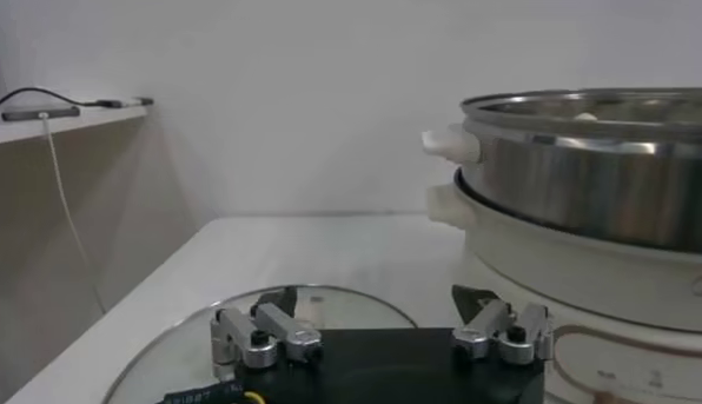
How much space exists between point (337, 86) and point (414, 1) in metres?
0.172

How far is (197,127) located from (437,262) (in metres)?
0.468

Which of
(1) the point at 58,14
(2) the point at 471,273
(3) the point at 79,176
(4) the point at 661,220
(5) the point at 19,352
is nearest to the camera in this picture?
(4) the point at 661,220

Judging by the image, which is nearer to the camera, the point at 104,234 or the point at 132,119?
the point at 132,119

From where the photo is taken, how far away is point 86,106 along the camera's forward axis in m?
0.579

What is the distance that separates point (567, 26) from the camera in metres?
0.571

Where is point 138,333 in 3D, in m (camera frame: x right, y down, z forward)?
(-0.225, 0.139, 0.409)

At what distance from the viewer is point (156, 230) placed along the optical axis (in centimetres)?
74.9

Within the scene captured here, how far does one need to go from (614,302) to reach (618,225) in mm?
56

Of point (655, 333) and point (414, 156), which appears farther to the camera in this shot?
point (414, 156)

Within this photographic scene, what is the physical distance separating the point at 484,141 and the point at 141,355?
1.217 ft

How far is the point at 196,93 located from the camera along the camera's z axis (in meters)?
0.660

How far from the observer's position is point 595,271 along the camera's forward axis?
0.249 meters

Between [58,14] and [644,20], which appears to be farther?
[58,14]

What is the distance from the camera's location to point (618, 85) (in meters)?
0.590

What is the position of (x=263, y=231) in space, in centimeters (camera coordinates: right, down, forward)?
(-14.7, 4.9, 65.0)

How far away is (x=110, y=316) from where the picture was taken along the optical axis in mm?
444

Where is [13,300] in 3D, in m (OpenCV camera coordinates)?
(-0.720, 0.211, 0.827)

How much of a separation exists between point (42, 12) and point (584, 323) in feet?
2.845

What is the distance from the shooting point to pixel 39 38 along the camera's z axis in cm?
65.5

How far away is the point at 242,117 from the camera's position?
66.6 centimetres

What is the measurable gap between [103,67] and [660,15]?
884mm

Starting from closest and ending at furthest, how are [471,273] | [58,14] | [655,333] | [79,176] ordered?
[655,333] → [471,273] → [58,14] → [79,176]
